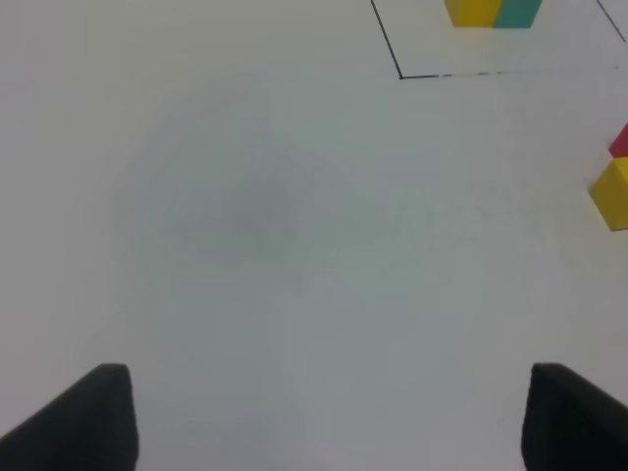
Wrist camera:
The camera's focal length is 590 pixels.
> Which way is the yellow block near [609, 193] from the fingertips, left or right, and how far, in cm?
right 20.9 cm
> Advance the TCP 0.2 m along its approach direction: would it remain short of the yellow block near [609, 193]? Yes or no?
yes
